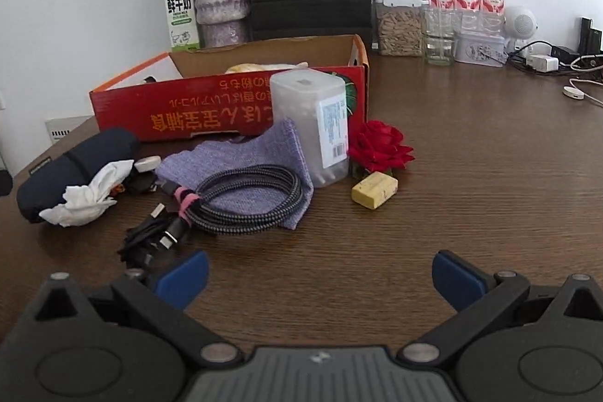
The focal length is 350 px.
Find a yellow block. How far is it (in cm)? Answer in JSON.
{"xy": [374, 190], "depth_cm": 25.5}
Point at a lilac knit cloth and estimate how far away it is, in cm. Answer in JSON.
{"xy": [247, 156], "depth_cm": 32.7}
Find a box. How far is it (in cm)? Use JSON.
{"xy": [229, 109], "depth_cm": 34.8}
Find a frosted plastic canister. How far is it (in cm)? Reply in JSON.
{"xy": [316, 123], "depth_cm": 25.4}
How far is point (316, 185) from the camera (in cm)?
28.3
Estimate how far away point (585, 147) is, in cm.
32.2
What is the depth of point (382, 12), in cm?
64.7
